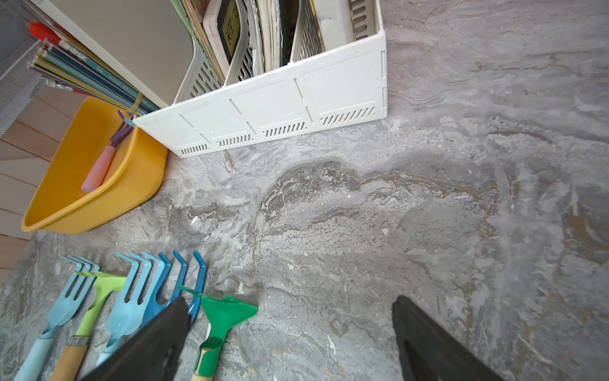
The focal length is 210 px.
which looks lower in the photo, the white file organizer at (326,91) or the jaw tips The jaw tips are lower in the photo.
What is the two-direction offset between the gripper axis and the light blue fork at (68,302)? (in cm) It's 34.5 cm to the left and 20.5 cm down.
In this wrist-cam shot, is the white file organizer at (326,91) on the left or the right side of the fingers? Right.
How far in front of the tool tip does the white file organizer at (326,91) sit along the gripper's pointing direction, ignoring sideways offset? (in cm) 18.1 cm ahead.
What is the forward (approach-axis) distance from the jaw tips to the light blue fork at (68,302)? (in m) 0.153 m along the approach axis.
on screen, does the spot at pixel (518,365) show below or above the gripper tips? The spot at pixel (518,365) appears below the gripper tips in the picture.
